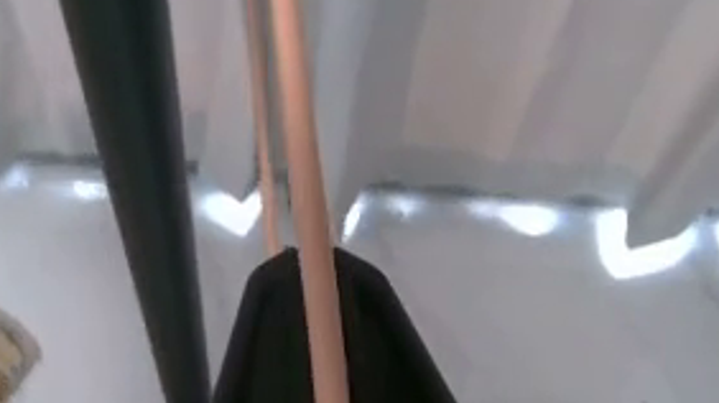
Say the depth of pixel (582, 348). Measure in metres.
The distance between the lens and pixel (582, 348) is 1.27 meters.
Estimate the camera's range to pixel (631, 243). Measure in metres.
The photo places pixel (631, 243) at a depth of 1.37 meters.
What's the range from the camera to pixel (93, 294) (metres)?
The z-distance from the camera to pixel (93, 294) is 1.23 meters.
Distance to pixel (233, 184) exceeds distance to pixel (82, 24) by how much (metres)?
With pixel (82, 24) set to zero depth, pixel (233, 184) sits at 1.14 meters.
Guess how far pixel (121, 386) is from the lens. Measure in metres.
Looking through the camera, pixel (121, 386) is about 1.15 meters away.
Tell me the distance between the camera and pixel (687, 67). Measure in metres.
Pixel (687, 67) sits 1.12 meters from the camera.
